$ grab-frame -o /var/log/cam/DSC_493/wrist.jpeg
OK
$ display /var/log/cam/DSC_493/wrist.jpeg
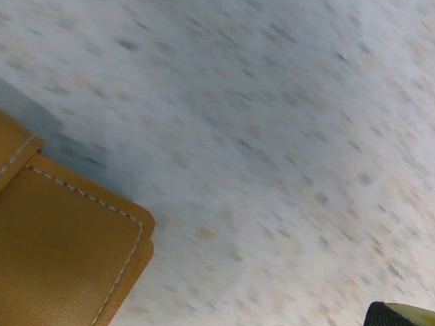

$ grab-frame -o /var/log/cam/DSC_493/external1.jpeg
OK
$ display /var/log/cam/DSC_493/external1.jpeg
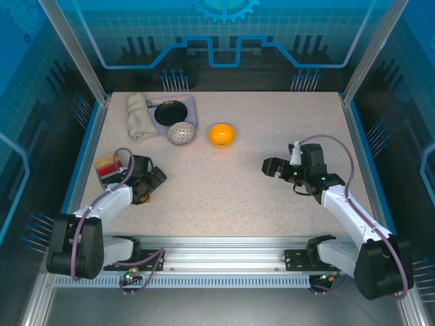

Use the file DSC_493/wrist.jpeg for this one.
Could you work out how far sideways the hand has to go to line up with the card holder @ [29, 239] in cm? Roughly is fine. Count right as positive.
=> -3
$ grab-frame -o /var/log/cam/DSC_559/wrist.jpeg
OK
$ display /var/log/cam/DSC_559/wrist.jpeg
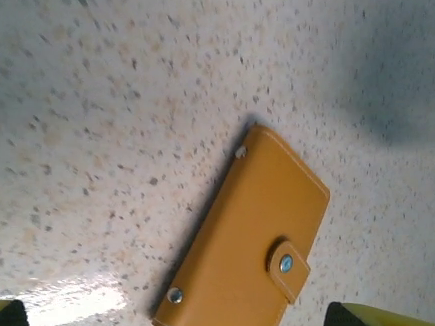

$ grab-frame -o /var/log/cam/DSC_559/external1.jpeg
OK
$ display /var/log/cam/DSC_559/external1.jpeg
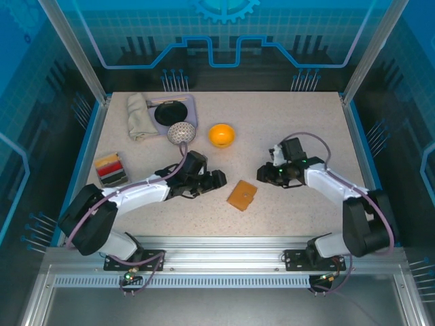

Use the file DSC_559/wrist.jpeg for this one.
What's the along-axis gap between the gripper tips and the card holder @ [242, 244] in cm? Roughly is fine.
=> 8
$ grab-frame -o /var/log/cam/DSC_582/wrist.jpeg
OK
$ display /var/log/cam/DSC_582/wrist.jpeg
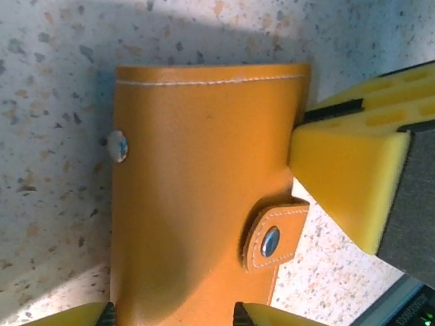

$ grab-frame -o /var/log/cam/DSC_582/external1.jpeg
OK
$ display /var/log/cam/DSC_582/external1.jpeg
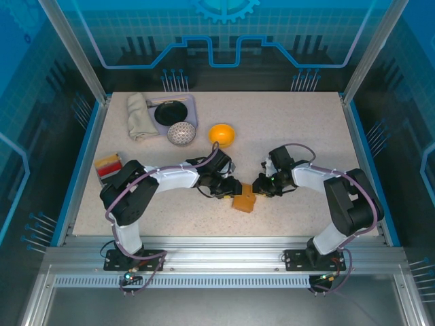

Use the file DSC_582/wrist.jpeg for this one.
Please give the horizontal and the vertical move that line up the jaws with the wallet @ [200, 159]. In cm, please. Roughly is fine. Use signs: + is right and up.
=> 1, 4
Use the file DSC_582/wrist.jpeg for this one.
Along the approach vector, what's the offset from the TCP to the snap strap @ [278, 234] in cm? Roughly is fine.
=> 3
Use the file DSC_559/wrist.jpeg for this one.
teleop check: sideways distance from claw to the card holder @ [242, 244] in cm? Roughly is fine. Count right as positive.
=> 3
